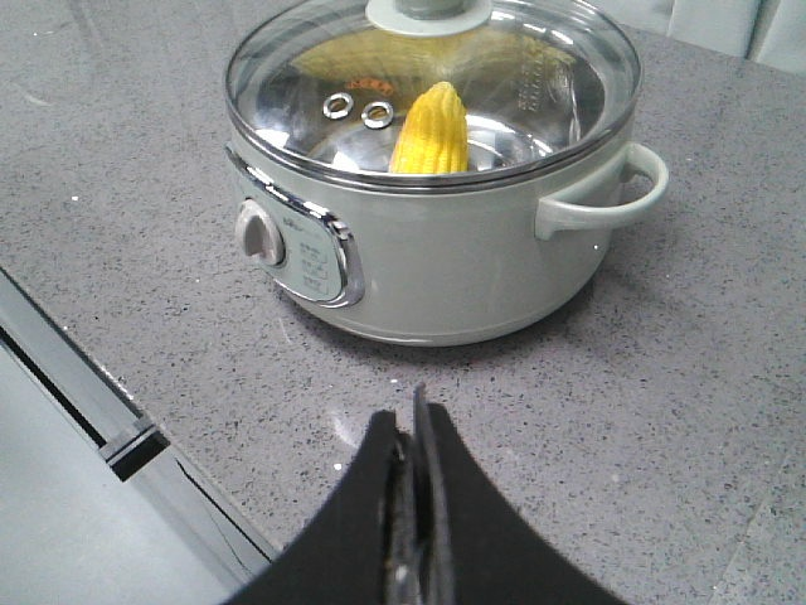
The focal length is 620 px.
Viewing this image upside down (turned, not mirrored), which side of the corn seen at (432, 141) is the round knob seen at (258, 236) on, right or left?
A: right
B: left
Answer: A
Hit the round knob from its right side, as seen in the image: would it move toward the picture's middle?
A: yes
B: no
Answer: B
